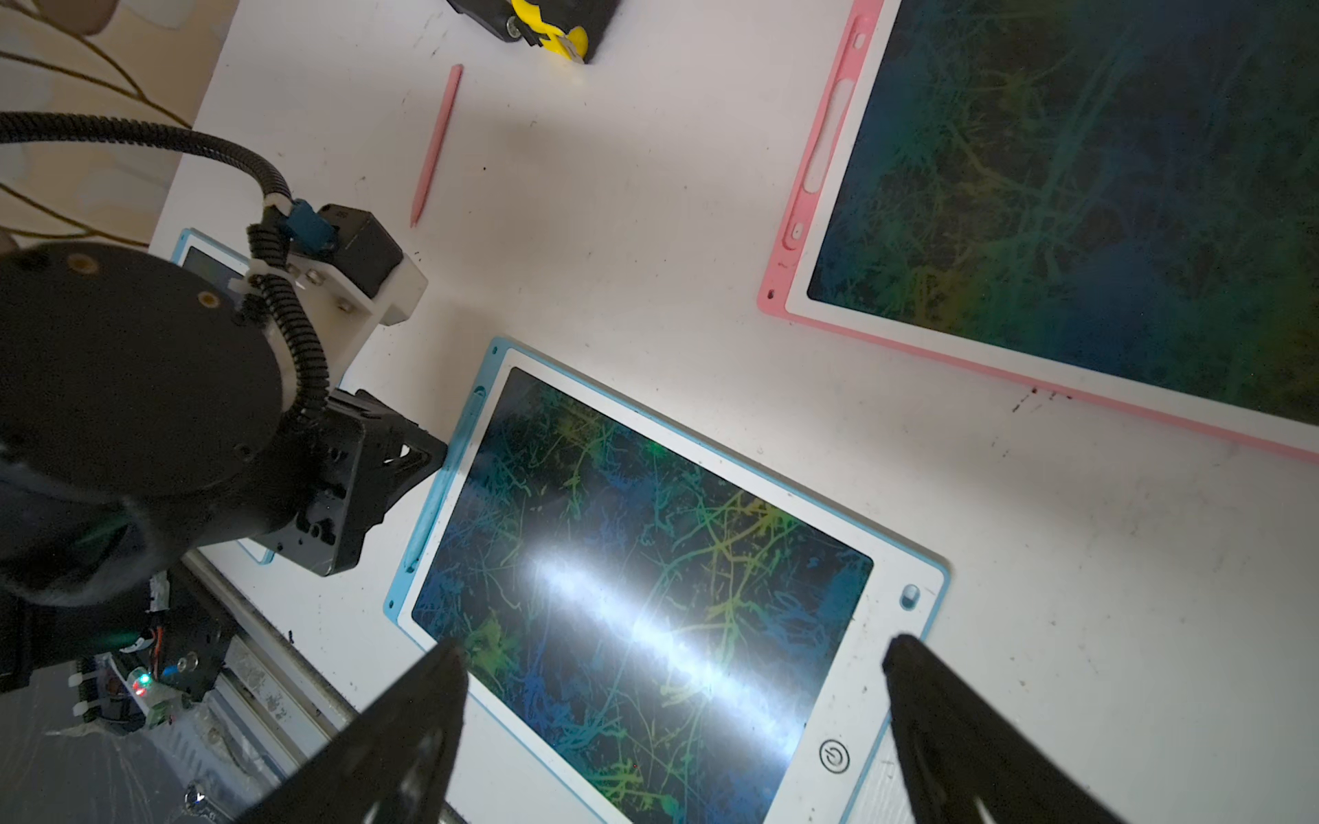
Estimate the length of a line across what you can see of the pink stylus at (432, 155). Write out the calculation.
Real span ≈ 12.0 cm
Edges: (412, 227), (459, 64)
Span in the image = sqrt((459 - 412)^2 + (227 - 64)^2) = 170 px
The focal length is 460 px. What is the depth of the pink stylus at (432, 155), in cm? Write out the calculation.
Distance from the camera = focal length * real span / span in the image = 460 * 12.0 / 170 = 32.5 cm
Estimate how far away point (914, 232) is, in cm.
22.3
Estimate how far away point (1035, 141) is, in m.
0.210
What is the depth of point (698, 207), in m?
0.266
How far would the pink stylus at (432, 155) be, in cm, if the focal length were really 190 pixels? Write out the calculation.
Distance from the camera = focal length * real span / span in the image = 190 * 12.0 / 170 = 13.4 cm
